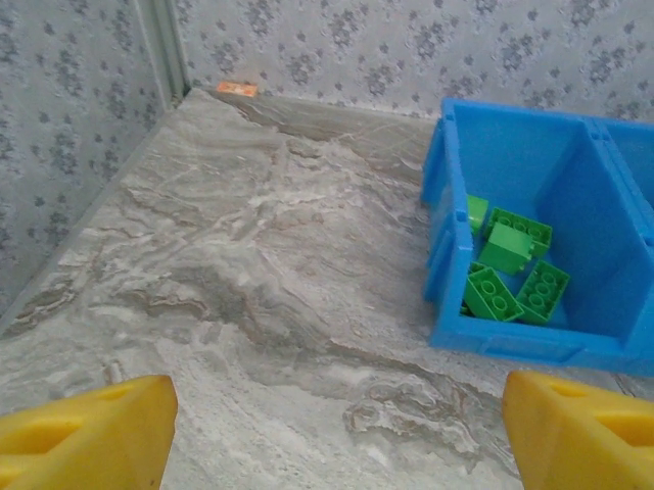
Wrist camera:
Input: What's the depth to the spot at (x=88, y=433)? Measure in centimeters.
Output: 6.5 centimeters
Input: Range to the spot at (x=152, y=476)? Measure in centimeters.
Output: 8.3 centimeters
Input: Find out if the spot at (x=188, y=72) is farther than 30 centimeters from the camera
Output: yes
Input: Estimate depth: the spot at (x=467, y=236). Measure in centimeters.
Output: 28.9 centimeters
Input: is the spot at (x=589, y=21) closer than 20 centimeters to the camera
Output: no
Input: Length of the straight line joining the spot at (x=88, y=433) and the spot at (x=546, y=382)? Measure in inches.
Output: 3.3 inches
